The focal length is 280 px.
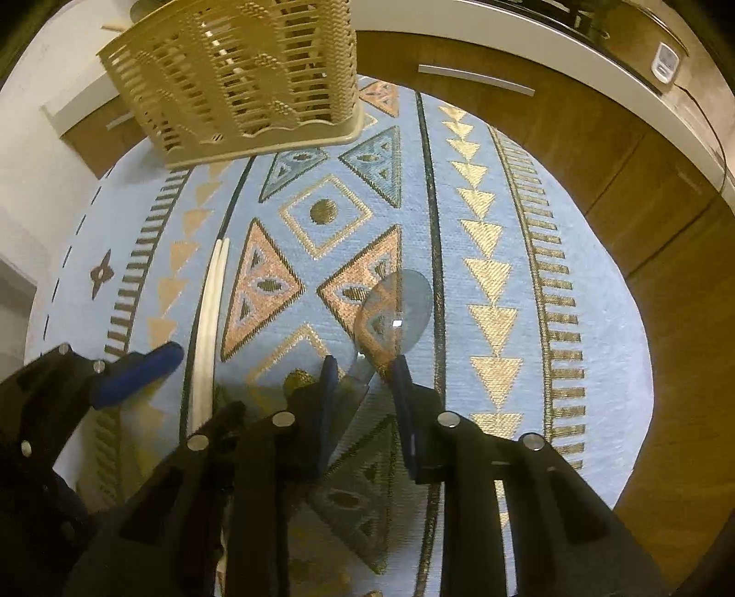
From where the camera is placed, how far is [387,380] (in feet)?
0.423

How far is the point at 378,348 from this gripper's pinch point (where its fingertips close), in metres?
0.015

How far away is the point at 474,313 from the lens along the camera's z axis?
0.139 m

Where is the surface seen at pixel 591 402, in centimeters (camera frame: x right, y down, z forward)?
(13.1, 6.0, 11.8)

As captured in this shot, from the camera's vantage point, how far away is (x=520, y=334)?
0.441 ft

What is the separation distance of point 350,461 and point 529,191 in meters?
0.206

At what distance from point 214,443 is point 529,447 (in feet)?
0.296

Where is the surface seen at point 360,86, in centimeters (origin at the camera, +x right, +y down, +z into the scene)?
(-0.6, -21.3, 22.4)

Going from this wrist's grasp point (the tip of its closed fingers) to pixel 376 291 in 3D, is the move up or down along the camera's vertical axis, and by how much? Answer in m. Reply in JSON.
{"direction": "up", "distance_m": 0.041}

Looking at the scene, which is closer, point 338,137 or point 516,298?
point 516,298

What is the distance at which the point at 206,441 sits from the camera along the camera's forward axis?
0.064 metres

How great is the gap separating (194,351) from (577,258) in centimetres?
24.6

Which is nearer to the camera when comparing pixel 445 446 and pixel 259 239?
pixel 445 446

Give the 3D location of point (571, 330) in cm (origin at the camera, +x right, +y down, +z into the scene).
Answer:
(12.0, 1.8, 13.4)

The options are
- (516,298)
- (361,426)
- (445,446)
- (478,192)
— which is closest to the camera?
(445,446)

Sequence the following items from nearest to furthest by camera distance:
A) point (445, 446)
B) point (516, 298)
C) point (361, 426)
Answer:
point (445, 446) < point (361, 426) < point (516, 298)

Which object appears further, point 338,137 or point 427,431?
point 338,137

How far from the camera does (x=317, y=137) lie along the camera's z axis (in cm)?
18.4

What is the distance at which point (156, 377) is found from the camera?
4.62 inches

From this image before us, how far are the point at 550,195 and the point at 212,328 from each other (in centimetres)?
24.3

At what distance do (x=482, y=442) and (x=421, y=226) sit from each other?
123 millimetres

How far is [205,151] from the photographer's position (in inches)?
7.20

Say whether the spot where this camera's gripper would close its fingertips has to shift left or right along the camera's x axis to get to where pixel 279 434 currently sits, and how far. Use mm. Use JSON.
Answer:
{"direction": "left", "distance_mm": 26}

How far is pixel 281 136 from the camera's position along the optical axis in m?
0.179

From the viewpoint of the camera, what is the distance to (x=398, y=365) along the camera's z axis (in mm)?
116

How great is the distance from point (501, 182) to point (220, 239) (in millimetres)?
195

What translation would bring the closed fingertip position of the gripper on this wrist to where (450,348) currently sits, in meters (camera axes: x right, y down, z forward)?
(0.040, -0.013, 0.004)
